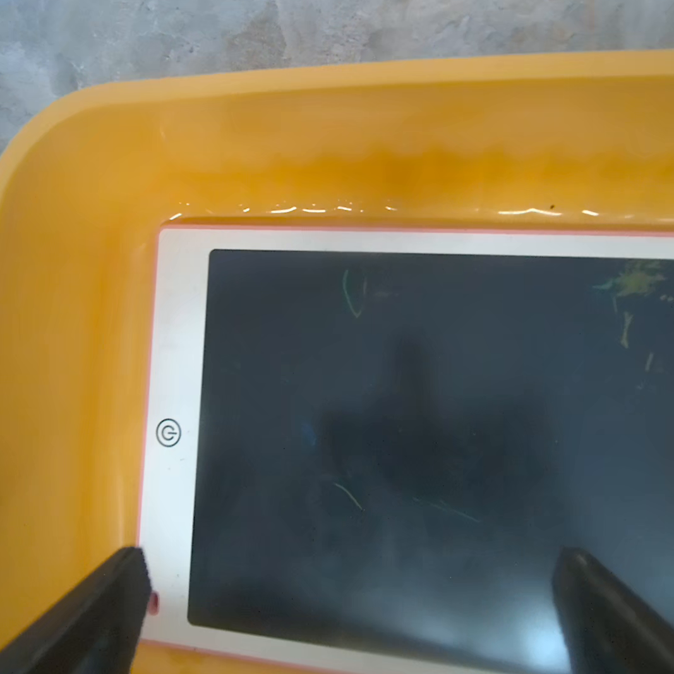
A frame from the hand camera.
**What's the fingertip-to-target distance if the target is the tablet at (603, 401)? I need it in inches. Roughly is fine.**
5

